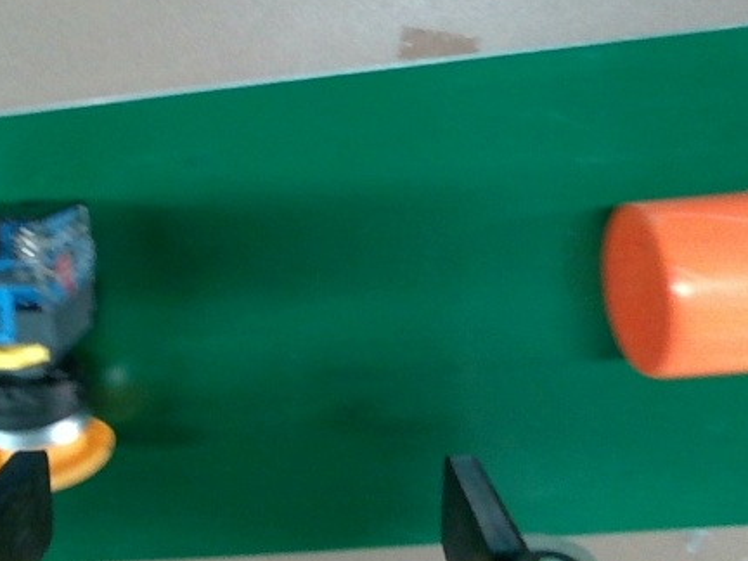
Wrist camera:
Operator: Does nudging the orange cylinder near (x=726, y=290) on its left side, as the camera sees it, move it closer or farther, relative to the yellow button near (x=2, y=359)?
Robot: farther
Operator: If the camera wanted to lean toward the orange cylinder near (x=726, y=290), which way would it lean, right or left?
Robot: right
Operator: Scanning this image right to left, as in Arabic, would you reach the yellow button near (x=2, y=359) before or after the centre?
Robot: after
